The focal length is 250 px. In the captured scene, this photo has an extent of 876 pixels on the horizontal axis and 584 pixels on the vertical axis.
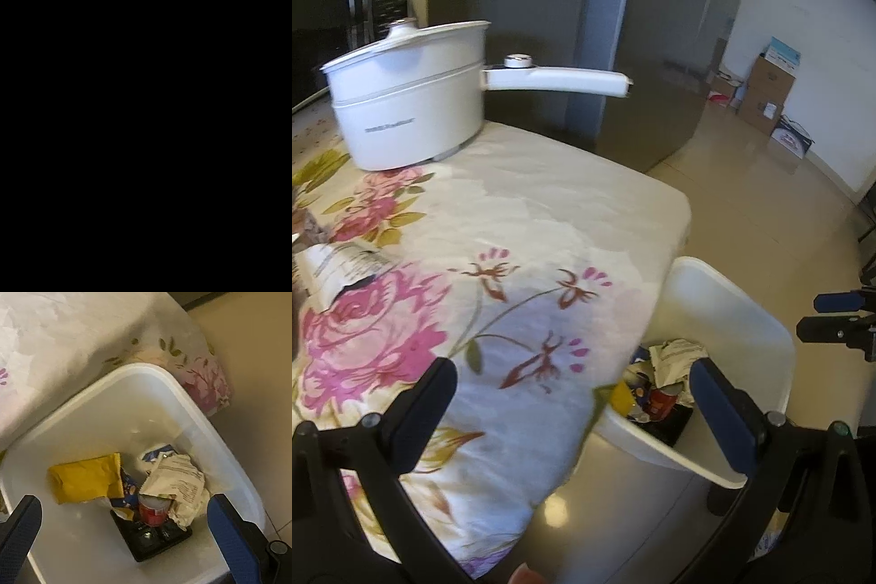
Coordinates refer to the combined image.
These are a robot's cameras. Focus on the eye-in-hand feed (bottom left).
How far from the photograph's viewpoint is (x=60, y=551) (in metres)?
0.27

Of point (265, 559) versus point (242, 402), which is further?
point (242, 402)

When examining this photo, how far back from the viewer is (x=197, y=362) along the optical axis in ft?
1.01

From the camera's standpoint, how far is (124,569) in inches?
14.94

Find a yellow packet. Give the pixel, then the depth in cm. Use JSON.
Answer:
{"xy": [85, 479], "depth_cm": 35.1}

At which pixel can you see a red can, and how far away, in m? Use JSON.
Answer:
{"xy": [152, 509], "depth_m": 0.365}

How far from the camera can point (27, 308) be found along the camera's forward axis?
0.822 ft

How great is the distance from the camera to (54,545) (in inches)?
10.26

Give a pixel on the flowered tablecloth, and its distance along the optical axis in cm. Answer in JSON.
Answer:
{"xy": [51, 310], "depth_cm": 23.8}

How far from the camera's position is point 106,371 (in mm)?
247

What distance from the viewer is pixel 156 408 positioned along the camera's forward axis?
0.32 meters

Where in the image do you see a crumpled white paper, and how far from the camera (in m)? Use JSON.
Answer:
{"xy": [178, 477], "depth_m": 0.349}

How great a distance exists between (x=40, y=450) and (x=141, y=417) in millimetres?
139

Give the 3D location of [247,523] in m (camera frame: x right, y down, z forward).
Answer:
(0.041, 0.034, 0.090)

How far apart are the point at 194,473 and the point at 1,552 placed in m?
0.30

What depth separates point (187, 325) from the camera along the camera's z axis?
0.26m

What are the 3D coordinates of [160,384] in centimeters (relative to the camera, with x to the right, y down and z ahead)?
(1.5, -5.5, 25.3)

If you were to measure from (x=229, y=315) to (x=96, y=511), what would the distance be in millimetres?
547

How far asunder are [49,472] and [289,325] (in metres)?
0.64

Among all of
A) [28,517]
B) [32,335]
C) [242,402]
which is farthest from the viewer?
[242,402]

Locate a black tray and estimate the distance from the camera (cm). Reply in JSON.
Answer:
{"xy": [156, 538], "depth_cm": 41.9}

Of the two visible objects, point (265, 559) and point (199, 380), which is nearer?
point (265, 559)
